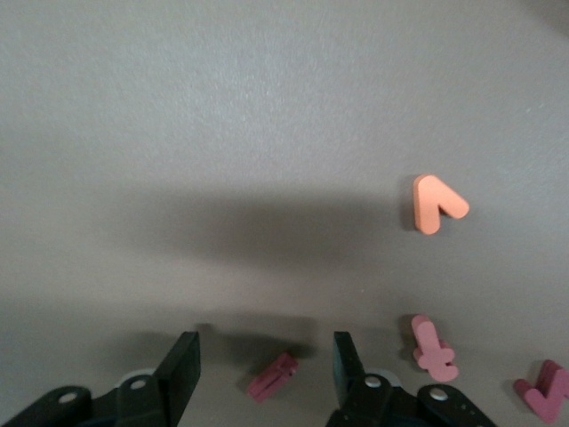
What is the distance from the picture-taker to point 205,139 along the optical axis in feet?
0.486

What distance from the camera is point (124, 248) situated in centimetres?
15.6

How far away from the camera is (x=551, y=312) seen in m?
0.163

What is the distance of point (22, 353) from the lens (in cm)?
16.3

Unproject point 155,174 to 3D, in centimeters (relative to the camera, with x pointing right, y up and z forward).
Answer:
(-5.8, 1.9, 15.0)

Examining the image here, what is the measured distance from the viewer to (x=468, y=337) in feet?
0.542

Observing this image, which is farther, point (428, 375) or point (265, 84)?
point (428, 375)

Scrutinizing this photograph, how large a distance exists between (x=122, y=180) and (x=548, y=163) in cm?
18.8

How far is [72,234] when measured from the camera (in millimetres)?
154

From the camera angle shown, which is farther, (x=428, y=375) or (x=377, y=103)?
(x=428, y=375)

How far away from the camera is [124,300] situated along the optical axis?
16.0cm

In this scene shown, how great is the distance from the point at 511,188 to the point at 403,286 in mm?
65

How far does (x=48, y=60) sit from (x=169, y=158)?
6.3cm

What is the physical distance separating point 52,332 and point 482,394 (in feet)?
0.695

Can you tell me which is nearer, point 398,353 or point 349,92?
point 349,92

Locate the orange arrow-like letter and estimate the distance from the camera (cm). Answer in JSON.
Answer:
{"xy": [436, 203], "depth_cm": 14.8}

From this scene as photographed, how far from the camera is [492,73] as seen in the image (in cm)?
14.5

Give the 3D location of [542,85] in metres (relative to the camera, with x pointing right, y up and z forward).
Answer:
(0.109, 0.056, 0.146)
